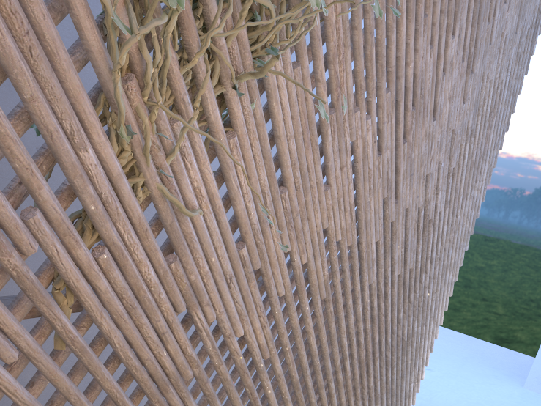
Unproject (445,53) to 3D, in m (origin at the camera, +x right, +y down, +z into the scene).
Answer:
(0.72, -0.57, 2.91)

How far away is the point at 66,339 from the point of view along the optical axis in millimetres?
1185

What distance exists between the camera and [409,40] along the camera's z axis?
248 cm

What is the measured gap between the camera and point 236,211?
5.51 feet

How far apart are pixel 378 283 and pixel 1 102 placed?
1741 millimetres

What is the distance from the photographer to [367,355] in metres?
3.12

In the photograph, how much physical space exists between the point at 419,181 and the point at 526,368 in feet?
25.7

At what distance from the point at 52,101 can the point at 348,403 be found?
240 cm

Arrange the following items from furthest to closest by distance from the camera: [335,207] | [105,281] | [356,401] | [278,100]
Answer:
[356,401] → [335,207] → [278,100] → [105,281]

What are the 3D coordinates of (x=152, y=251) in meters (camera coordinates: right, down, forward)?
(-0.26, 0.10, 1.38)

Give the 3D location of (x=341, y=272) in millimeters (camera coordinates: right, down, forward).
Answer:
(299, 278, 2618)

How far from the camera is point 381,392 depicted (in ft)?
11.9

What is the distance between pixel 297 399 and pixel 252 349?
1.96ft

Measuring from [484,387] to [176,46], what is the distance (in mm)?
7690

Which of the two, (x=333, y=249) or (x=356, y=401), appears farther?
(x=356, y=401)

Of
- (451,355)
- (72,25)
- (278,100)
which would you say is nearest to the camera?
(278,100)

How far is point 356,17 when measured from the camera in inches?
80.7

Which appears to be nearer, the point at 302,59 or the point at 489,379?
the point at 302,59

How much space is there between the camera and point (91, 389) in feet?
4.46

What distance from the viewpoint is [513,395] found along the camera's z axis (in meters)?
7.79

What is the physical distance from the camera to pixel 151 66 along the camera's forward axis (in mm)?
1264

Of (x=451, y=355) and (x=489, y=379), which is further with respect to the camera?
(x=451, y=355)

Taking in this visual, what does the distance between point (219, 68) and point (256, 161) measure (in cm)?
28
